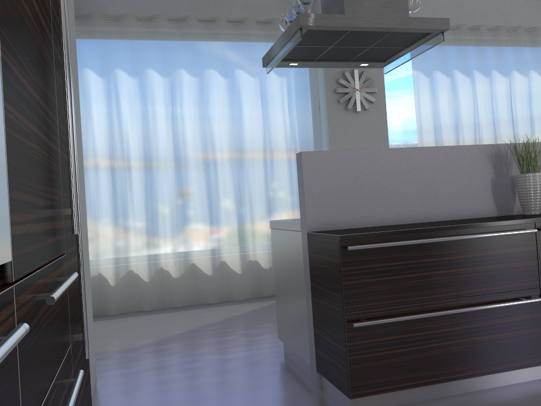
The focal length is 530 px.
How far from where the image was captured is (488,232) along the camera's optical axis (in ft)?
8.76

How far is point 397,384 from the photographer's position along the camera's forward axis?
8.28 ft

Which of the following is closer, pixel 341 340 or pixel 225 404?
pixel 341 340

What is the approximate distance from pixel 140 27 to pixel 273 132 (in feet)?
5.92

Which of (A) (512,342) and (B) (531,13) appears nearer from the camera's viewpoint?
(A) (512,342)

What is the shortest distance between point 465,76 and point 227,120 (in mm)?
3091

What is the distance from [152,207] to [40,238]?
4331 mm

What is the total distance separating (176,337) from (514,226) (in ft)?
9.05

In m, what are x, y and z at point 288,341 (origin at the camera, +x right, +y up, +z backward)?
(0.12, -0.89, -3.44)

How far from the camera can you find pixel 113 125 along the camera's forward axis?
5523mm

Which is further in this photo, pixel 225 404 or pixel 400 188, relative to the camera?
pixel 400 188

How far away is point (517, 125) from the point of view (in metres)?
6.80

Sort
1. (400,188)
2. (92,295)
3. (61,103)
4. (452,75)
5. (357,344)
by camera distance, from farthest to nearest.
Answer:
(452,75)
(92,295)
(400,188)
(357,344)
(61,103)

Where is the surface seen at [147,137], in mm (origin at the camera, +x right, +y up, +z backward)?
(-1295, 686, -5596)

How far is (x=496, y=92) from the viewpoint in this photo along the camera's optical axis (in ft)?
22.1

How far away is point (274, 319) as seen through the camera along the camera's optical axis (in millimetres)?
4755

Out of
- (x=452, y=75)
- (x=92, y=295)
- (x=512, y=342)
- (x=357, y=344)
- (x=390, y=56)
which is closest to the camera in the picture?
(x=357, y=344)

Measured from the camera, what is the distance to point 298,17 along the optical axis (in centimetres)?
303

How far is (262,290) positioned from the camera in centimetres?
586

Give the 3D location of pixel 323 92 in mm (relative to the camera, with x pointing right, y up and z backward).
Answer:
(610, 1282, -6114)

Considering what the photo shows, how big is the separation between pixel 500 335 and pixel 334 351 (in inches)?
33.6

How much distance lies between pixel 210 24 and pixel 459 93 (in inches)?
126

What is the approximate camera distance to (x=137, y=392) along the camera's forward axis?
10.0ft
